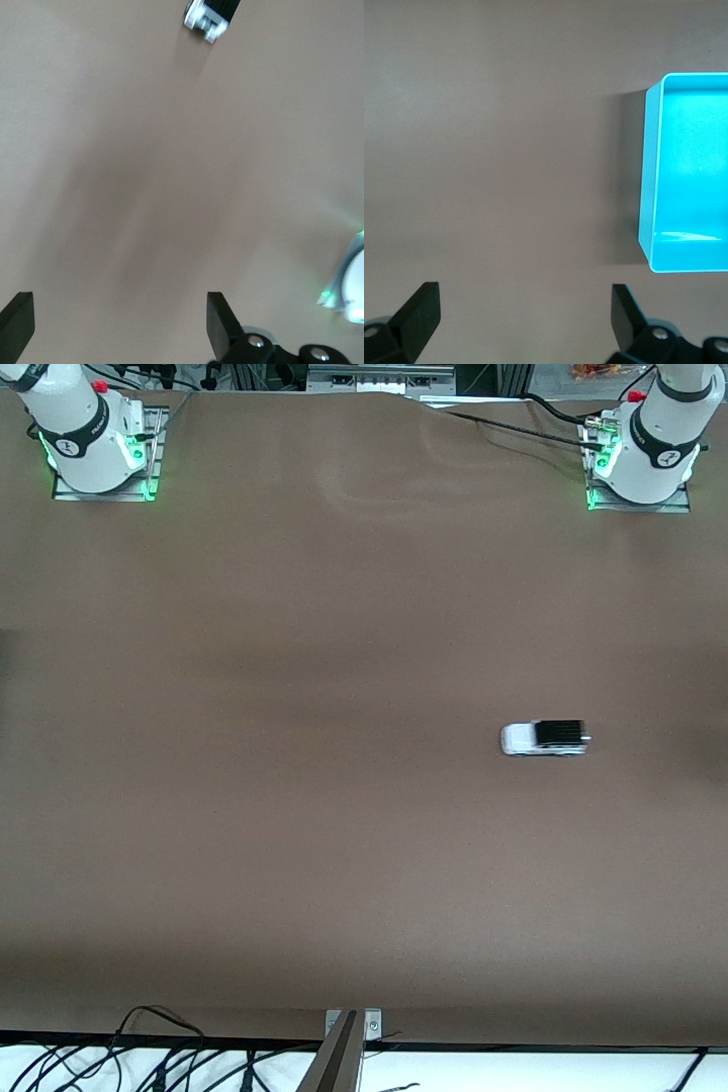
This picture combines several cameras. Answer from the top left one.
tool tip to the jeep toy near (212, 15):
365 millimetres
